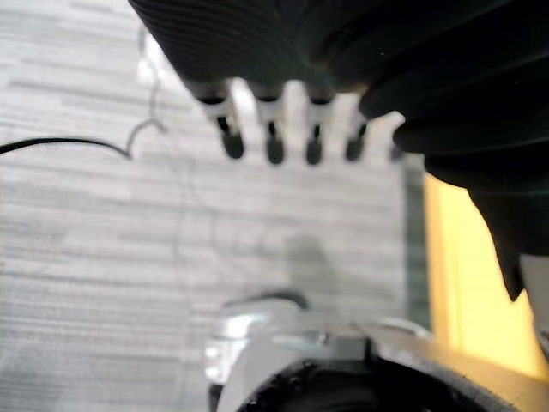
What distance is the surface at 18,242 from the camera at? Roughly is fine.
0.53m
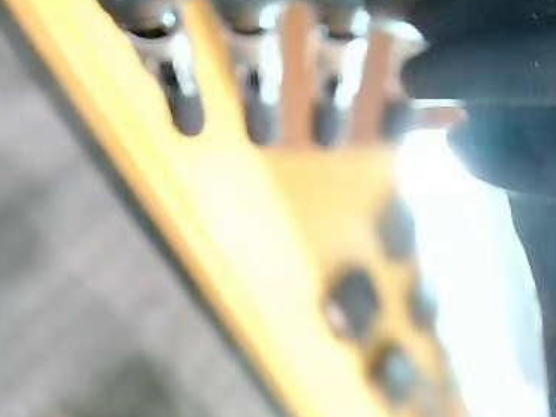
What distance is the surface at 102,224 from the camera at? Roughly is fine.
0.64m
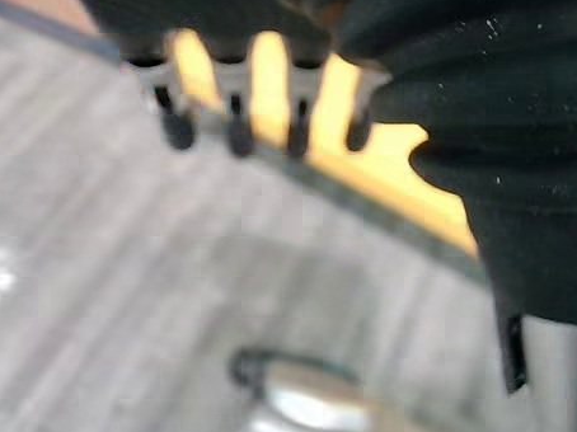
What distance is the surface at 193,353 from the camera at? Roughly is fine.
0.51m
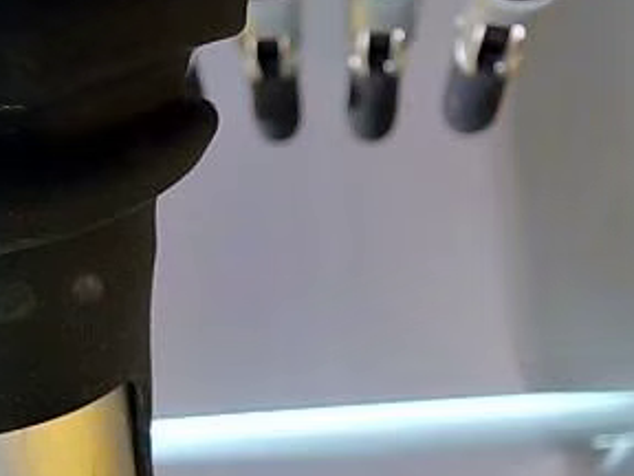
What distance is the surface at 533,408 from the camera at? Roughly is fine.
0.89m
